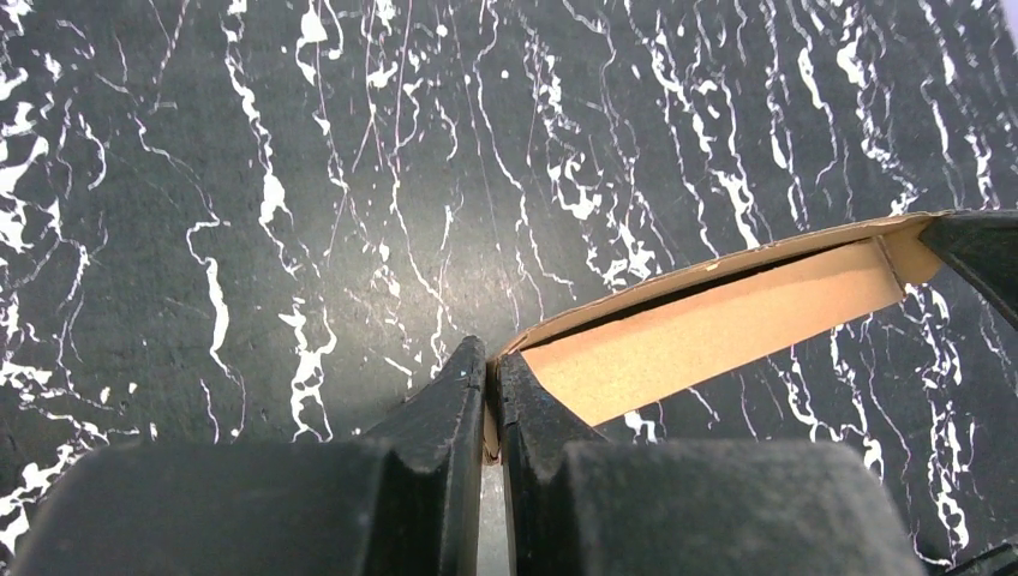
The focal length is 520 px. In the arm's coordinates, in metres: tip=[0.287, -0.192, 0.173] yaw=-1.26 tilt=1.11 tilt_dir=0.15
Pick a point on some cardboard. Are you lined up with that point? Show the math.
Cardboard: at (634, 347)
Where the gripper would land, going straight down: (407, 377)
Error right in the picture ≈ 0.055 m
Error up in the picture ≈ 0.004 m
Picture right, in the arm's axes = (cos(yaw), sin(yaw)) = (cos(-1.26), sin(-1.26)) = (0.306, -0.952)
Picture up, in the arm's axes = (-sin(yaw), cos(yaw)) = (0.952, 0.306)
Move = error right × picture right + error up × picture up = 0.055 × (0.306, -0.952) + 0.004 × (0.952, 0.306) = (0.021, -0.051) m
New position = tip + move = (0.287, -0.192) + (0.021, -0.051) = (0.308, -0.243) m
Distance to move = √(0.021² + (-0.051)²) = 0.055 m
Lined up (within 0.02 m)? 0.055 ≥ 0.02, so no
